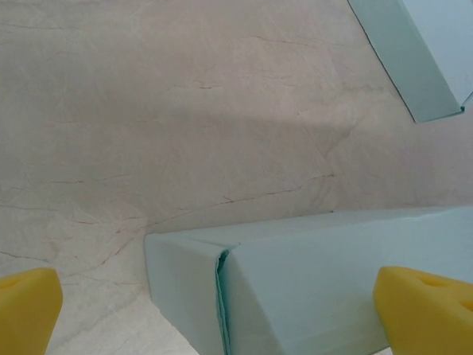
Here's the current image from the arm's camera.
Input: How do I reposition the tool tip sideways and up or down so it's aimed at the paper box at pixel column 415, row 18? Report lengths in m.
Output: 0.171 to the right and 0.070 up
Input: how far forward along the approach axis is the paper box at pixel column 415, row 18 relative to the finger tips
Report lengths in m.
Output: 0.222
